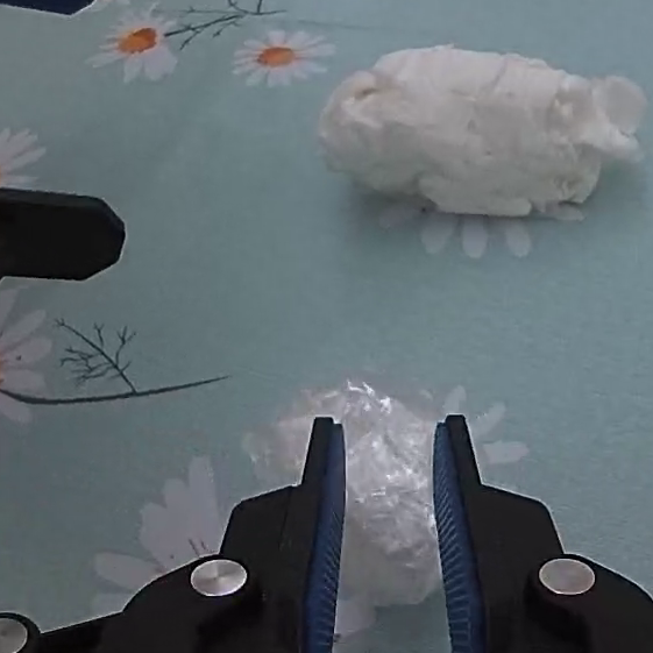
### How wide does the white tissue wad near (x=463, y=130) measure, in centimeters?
Around 4.3 cm across.

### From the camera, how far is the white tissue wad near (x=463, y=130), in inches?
Looks like 6.9 in.

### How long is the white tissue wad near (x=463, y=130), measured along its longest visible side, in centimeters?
8.6 cm or so.

